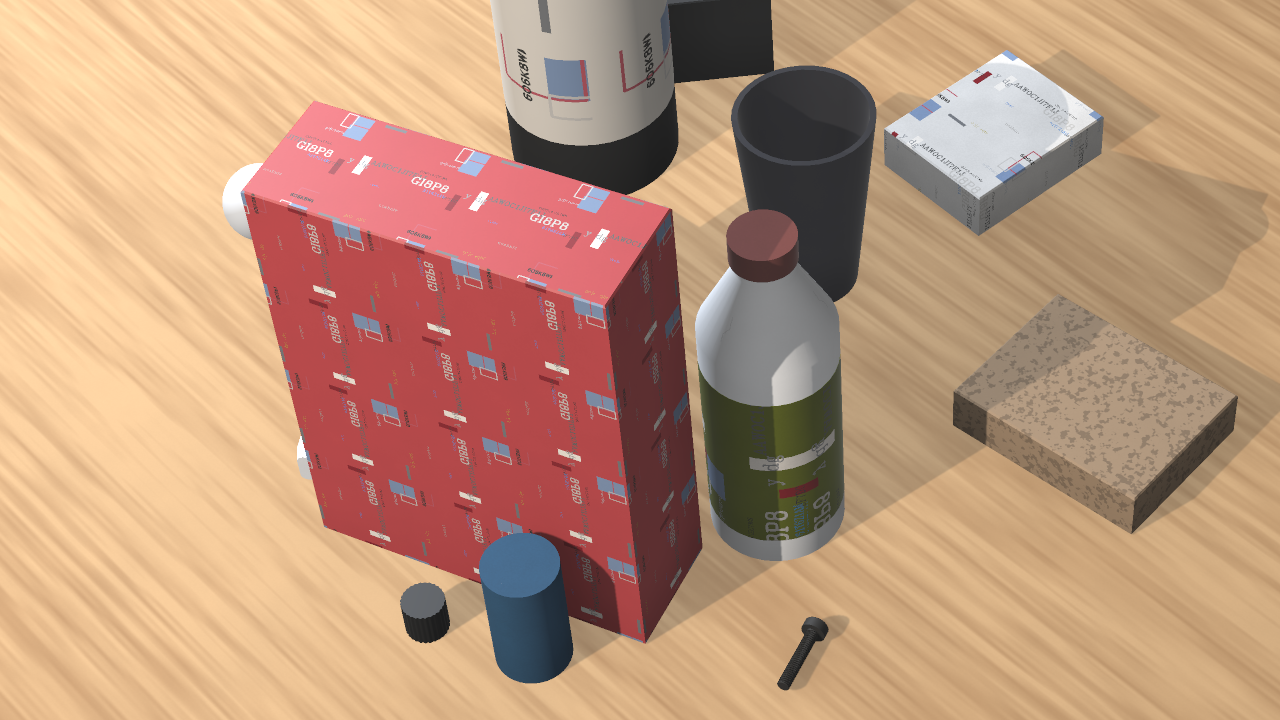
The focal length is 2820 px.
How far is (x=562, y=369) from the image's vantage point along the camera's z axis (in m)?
1.139

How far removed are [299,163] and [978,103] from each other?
16.61 inches

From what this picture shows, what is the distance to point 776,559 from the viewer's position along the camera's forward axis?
1287 mm

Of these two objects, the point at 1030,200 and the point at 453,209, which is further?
the point at 1030,200

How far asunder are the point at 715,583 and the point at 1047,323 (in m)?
0.207

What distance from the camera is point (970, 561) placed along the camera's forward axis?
50.39 inches

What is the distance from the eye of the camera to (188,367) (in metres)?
1.395

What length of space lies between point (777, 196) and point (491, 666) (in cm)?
26.0

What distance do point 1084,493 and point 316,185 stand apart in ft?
1.267

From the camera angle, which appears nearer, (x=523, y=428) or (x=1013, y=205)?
(x=523, y=428)

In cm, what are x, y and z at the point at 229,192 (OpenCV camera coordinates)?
(-20.8, -8.5, 142.8)

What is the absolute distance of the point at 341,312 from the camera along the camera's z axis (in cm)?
118.4

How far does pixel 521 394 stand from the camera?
1.166 meters

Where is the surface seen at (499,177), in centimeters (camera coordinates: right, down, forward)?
(-5.7, -7.4, 114.9)

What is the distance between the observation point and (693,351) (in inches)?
54.23

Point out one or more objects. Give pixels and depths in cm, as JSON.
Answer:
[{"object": "box", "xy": [993, 142], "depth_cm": 142.0}]

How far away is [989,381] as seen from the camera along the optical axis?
1317mm

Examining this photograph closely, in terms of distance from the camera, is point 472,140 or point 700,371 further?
point 472,140
